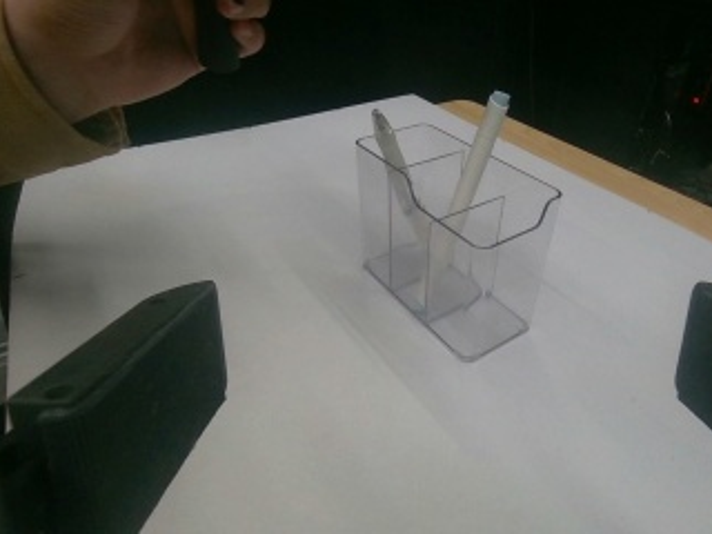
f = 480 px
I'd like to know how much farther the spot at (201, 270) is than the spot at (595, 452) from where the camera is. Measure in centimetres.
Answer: 14.0 cm
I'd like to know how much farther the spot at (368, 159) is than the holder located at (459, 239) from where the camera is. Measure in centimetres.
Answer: 5.9 cm
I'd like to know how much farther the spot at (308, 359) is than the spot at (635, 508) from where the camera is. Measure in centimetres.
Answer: 8.7 cm
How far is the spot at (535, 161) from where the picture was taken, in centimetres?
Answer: 52.5 cm
